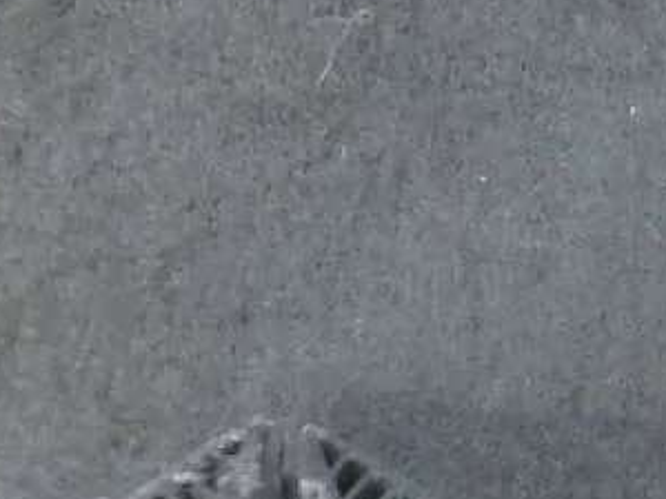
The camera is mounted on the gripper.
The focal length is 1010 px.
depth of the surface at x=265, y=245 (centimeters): 14.0
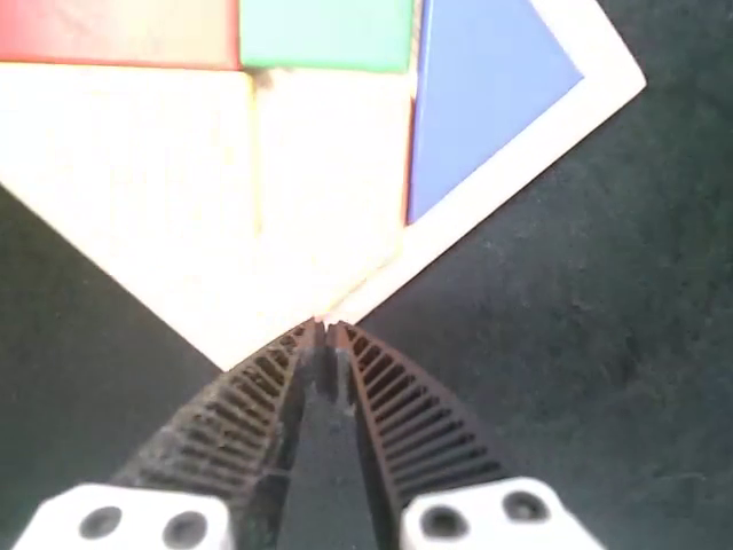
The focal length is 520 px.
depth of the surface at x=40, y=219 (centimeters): 13.4
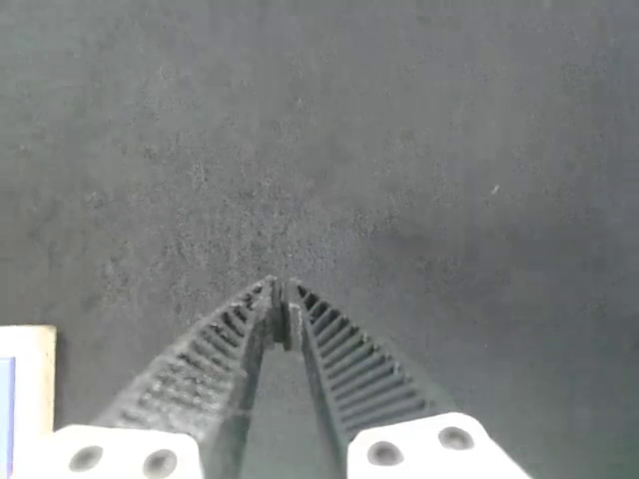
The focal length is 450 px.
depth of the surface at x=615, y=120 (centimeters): 18.6
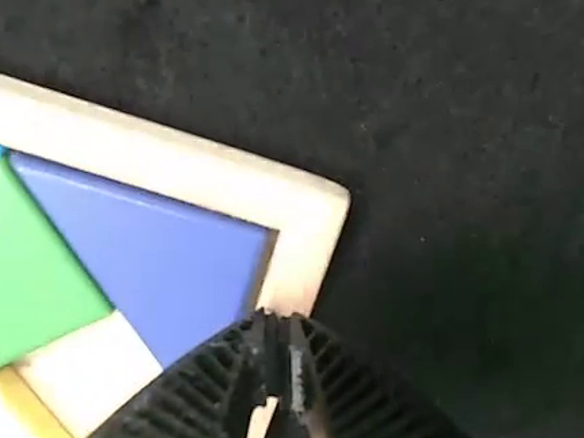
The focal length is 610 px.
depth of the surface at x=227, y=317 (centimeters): 12.1
